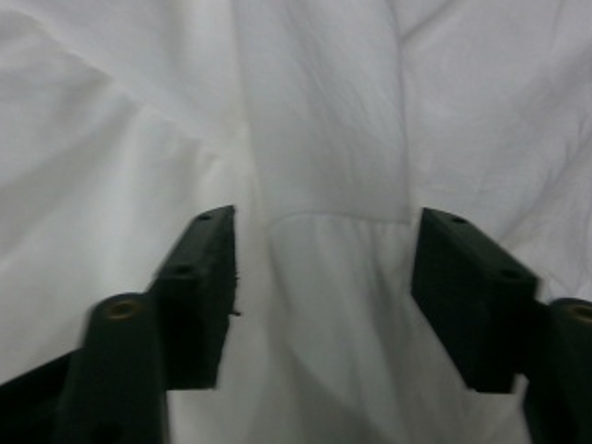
what is distance of the spot at pixel (176, 45) to the camera
Answer:
~0.205 metres
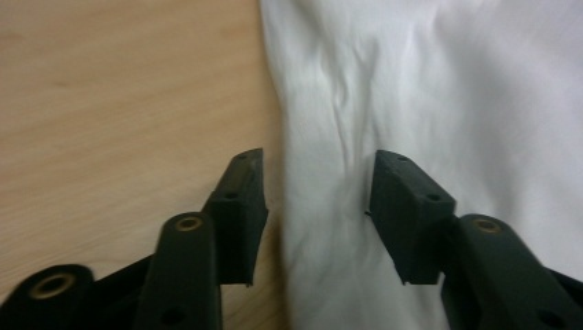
what is distance of the spot at pixel (99, 267) to the camera
Answer:
~0.115 metres
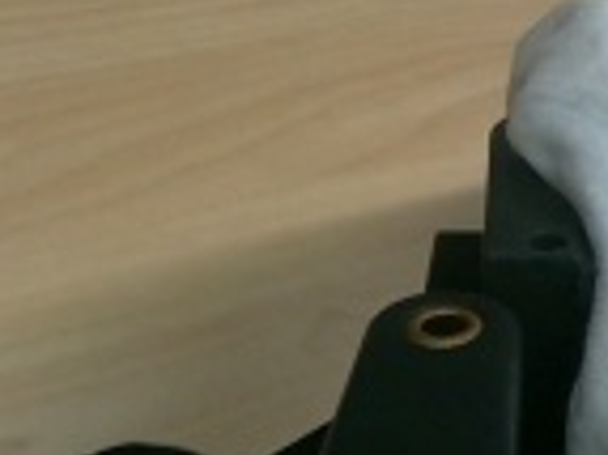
what is distance of the spot at pixel (516, 23) to the camera
Answer:
~0.334 metres
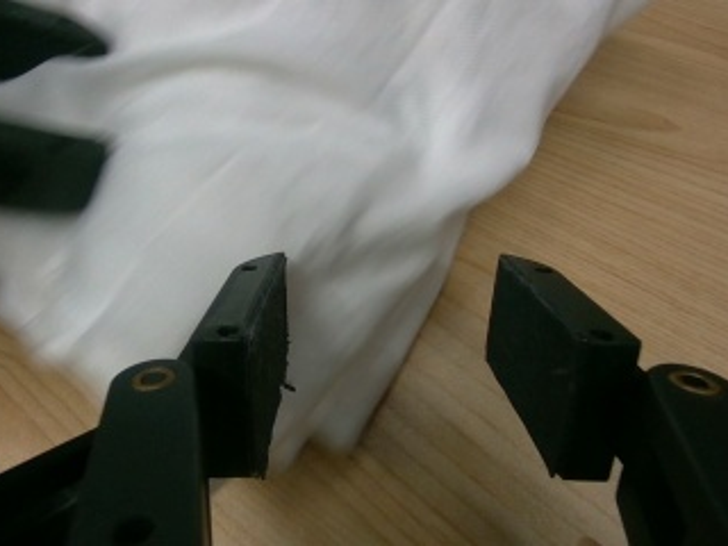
what is distance of the spot at pixel (649, 23) to the camera
Answer:
~0.224 metres
